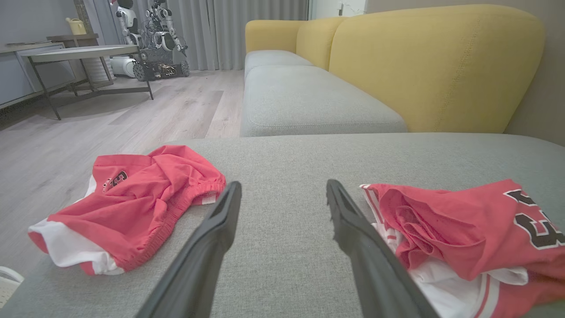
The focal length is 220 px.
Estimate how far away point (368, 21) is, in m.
1.071
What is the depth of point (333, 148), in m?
0.440
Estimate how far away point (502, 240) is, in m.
0.191
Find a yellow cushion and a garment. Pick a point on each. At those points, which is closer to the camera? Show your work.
Yellow cushion: pixel (444, 60), depth ~ 62.5 cm
Garment: pixel (104, 234), depth ~ 21.1 cm
Depths: 21.1 < 62.5
Closer to the camera: garment
